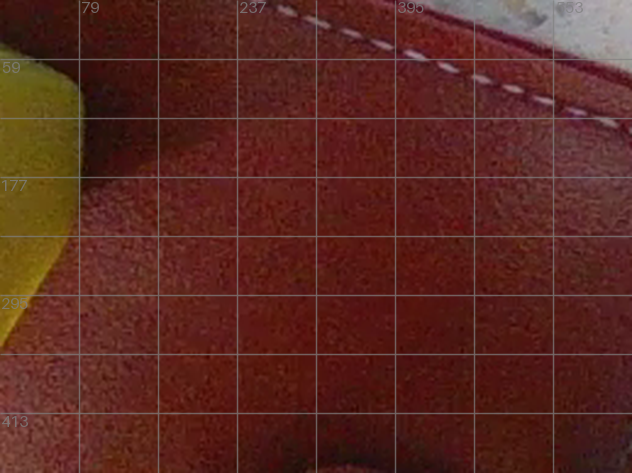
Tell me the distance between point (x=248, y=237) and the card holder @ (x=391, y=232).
1.3 cm
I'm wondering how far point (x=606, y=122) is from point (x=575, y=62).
0.9 cm
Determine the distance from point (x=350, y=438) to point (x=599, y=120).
3.8 cm
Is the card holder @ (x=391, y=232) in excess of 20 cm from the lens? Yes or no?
no
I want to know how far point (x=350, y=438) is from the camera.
9.3 cm
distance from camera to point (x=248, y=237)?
8.9 cm
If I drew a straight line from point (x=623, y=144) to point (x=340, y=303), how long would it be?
3.0 cm
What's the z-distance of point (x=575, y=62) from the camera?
9.0 cm
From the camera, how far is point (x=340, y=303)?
9.0 cm
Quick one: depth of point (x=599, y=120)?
8.4 cm
